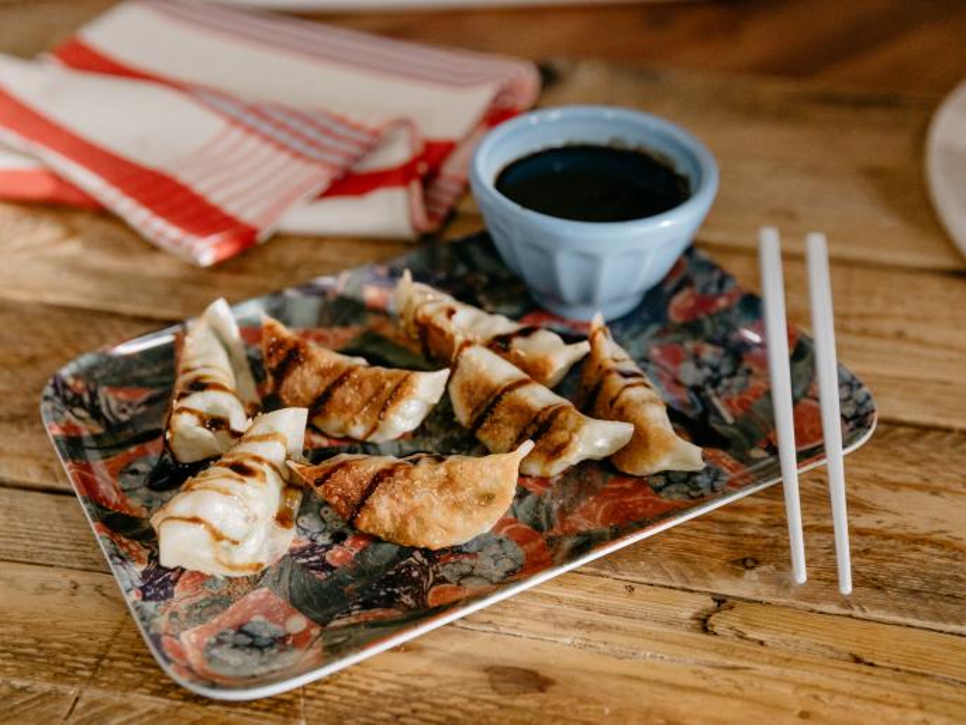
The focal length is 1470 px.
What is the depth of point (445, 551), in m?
0.55
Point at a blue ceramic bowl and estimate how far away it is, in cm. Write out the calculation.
Position in the image: (592, 247)
Opposite edges: (479, 207), (707, 213)
Apparent size = sqrt((707 - 479)^2 + (213 - 207)^2) = 228 px
Physical size: about 9.8 cm
Distance from the camera = focal length * physical size / apparent size = 1470 * 9.8 / 228 = 63.2 cm
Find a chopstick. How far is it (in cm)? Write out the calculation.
Position in the image: (828, 396)
Opposite edges: (814, 232), (845, 593)
Apparent size = sqrt((845 - 814)^2 + (593 - 232)^2) = 362 px
Physical size: about 13.9 cm
Distance from the camera = focal length * physical size / apparent size = 1470 * 13.9 / 362 = 56.4 cm
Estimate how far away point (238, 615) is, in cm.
52.1
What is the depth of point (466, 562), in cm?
54.2
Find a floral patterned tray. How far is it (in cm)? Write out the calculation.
Position in the image: (392, 580)
Opposite edges: (99, 541), (848, 372)
Apparent size = sqrt((848 - 99)^2 + (541 - 372)^2) = 768 px
Physical size: about 29.7 cm
Distance from the camera = focal length * physical size / apparent size = 1470 * 29.7 / 768 = 56.8 cm
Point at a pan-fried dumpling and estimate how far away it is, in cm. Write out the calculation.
Position in the image: (417, 494)
Opposite edges: (293, 469), (513, 494)
Apparent size = sqrt((513 - 293)^2 + (494 - 469)^2) = 221 px
Physical size: about 8.2 cm
Distance from the camera = focal length * physical size / apparent size = 1470 * 8.2 / 221 = 54.5 cm
